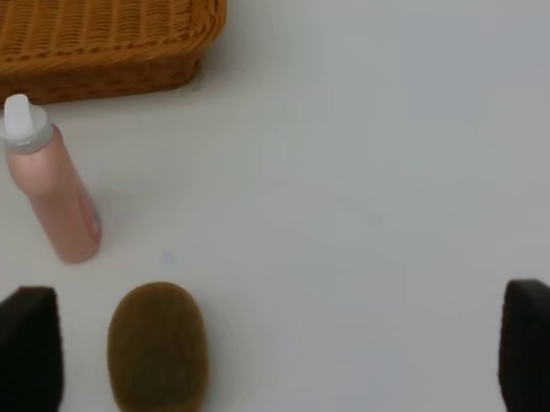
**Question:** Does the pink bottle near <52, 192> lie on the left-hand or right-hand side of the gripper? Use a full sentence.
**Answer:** With respect to the fingers, the pink bottle near <52, 192> is located on the left.

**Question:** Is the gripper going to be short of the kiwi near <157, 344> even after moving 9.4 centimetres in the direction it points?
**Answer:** yes

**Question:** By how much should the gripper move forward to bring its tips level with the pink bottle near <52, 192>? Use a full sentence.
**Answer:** Projected onto the approach axis, the distance from the fingertips to the pink bottle near <52, 192> comes to 9.8 inches.

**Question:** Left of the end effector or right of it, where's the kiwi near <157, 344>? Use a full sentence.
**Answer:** The kiwi near <157, 344> lies to the gripper's left.

